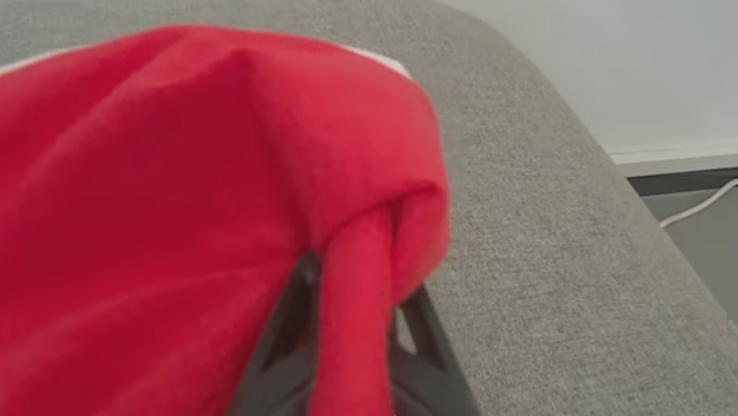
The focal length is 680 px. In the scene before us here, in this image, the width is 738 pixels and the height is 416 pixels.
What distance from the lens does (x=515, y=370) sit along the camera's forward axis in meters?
0.185

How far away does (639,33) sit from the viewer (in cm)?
53.7

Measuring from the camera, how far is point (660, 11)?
0.527 meters

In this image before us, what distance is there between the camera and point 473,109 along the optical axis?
27.4 cm

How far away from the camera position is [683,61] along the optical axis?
0.573m

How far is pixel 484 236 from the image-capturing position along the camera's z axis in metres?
0.219

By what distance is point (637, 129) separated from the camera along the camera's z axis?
61.7 cm

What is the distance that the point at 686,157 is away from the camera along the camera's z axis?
0.656 m

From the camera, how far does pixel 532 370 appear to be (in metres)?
0.186
